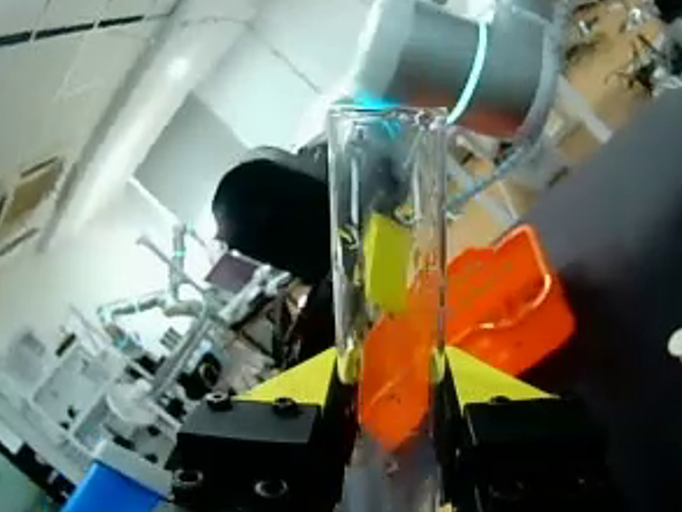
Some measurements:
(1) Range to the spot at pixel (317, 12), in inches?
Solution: 187
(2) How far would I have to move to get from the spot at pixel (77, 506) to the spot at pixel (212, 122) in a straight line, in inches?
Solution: 226
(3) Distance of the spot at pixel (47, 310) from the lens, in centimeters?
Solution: 454
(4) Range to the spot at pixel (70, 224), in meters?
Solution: 5.11
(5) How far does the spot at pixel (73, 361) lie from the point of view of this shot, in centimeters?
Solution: 441
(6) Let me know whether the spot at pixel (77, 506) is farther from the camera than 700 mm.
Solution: No
